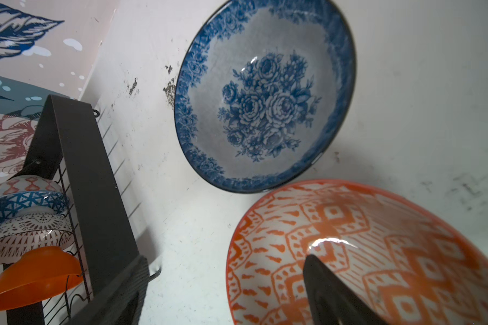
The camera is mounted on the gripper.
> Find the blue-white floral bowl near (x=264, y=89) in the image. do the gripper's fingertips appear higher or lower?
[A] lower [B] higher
[A] lower
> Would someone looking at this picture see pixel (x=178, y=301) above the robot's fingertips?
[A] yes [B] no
[B] no
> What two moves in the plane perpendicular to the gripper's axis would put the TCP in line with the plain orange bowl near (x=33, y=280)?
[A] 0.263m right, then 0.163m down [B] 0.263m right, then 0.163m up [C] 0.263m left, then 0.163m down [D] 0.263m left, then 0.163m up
[C] 0.263m left, then 0.163m down
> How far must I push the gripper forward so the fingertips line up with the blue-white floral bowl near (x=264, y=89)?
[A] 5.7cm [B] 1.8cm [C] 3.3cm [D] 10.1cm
[D] 10.1cm
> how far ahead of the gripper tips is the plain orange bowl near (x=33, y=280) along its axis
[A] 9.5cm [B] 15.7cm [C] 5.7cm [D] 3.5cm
[A] 9.5cm
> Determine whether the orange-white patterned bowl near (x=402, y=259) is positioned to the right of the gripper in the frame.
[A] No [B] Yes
[B] Yes
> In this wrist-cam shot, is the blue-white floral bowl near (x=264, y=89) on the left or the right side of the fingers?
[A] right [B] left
[A] right
